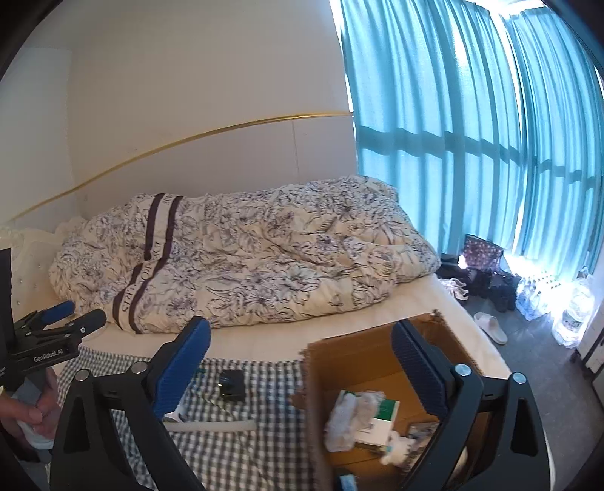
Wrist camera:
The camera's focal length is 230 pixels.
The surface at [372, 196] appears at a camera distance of 79.0 cm.
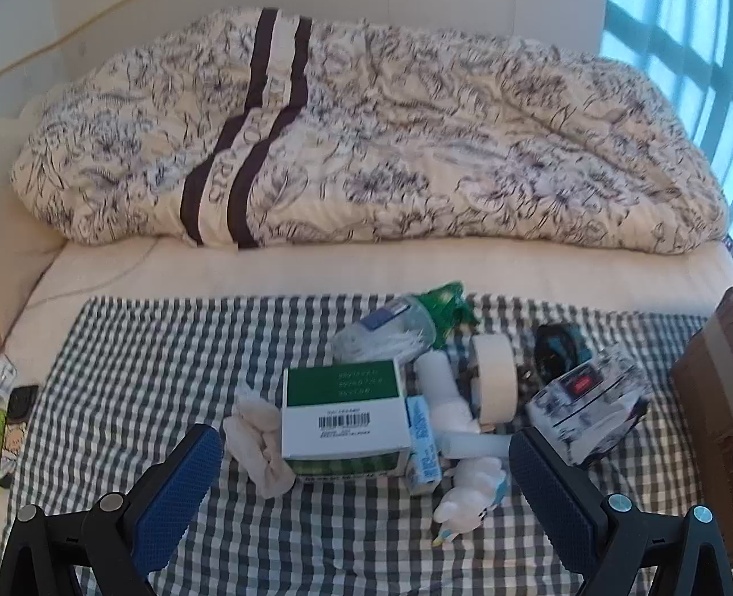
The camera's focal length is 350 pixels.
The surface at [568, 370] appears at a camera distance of 29.3 cm.
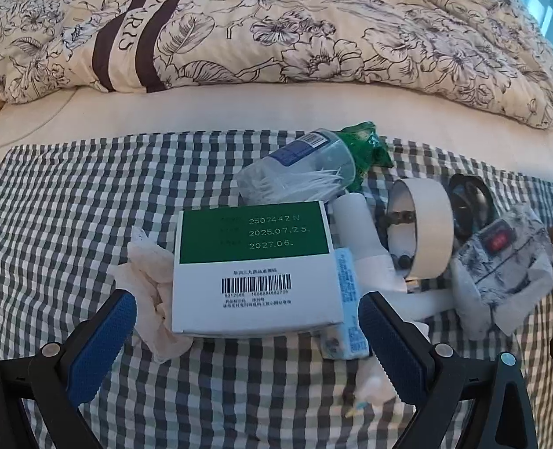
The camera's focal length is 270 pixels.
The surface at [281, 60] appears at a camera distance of 30.2 cm.
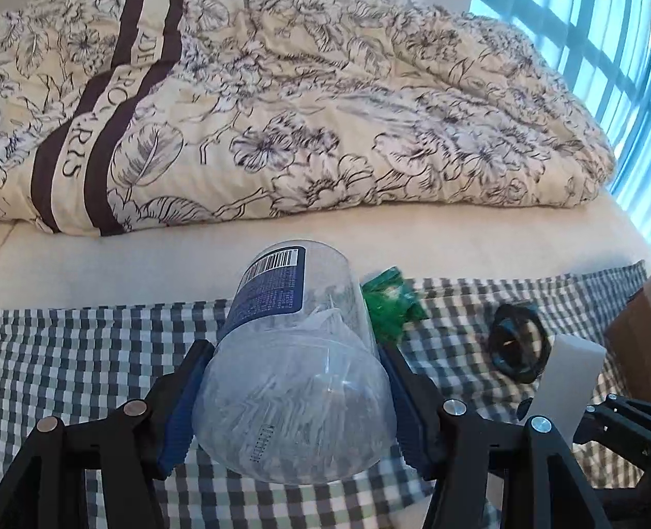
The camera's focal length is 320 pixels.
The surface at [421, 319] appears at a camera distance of 27.0 cm.
